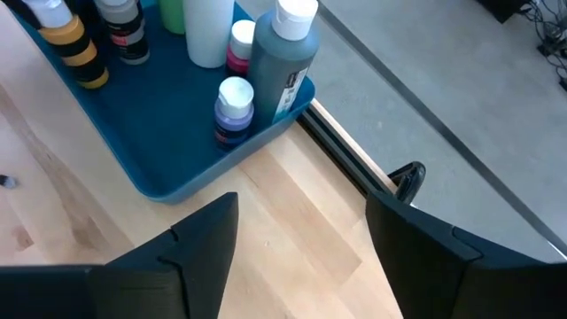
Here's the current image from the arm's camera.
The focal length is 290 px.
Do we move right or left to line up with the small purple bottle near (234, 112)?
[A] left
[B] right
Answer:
A
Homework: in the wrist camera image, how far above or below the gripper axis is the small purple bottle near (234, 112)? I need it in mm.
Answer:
Up 8 millimetres.
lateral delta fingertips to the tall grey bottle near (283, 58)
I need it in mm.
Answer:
Left 9 millimetres.
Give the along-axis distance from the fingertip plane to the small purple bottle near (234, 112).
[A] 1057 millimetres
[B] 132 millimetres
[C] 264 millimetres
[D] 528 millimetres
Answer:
B
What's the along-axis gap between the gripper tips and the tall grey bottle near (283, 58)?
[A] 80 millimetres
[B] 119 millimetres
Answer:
B
